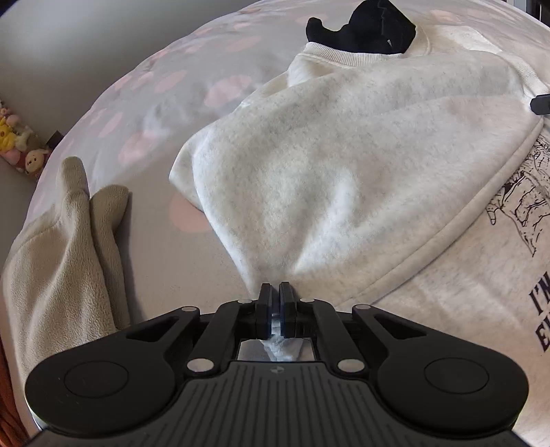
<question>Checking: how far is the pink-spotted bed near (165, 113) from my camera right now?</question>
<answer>About 333 millimeters.</answer>
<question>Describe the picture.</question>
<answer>A black gripper is over a pale folded cloth lying on spotted bedding, with a beige cloth to the left and a printed pale fabric to the right.</answer>
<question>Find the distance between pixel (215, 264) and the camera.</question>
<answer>Pixel (215, 264) sits about 188 millimeters away.</answer>
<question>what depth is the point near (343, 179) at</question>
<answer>That's 165 millimeters.</answer>
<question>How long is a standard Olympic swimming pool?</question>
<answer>50 metres</answer>
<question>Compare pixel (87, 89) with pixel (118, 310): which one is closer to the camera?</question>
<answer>Pretty sure it's pixel (118, 310).</answer>
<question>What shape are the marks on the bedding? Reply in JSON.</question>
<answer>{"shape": "round"}</answer>
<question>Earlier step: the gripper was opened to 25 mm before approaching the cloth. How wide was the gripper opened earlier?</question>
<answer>25 mm</answer>
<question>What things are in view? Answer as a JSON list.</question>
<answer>["black gripper", "pale folded cloth", "beige cloth", "pale fabric with dark line print", "spotted bedding", "small colourful plush-like items"]</answer>
